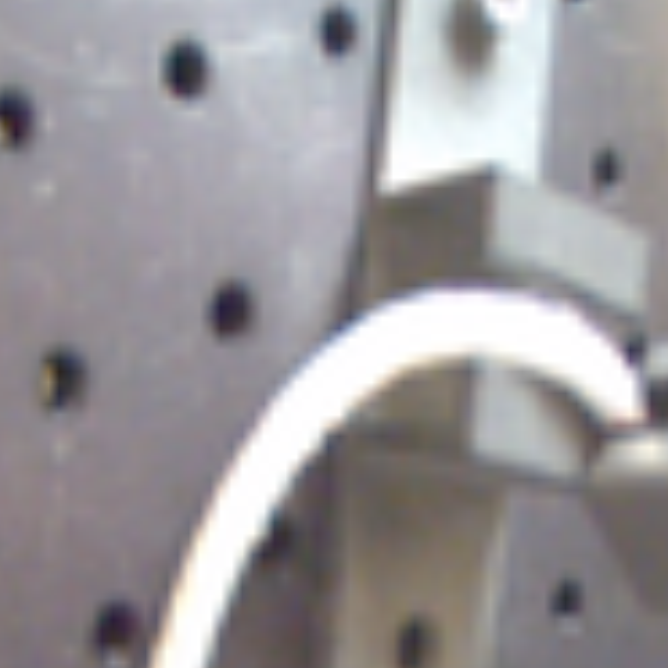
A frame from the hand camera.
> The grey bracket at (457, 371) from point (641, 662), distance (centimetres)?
~7.3 cm
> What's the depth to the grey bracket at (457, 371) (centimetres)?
~13.4 cm
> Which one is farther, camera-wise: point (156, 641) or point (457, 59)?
point (457, 59)
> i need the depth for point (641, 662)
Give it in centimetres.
~18.4 cm
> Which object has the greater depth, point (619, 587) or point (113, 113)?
point (619, 587)
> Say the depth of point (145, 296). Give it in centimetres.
~13.8 cm
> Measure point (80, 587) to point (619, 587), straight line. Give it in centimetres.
~9.2 cm
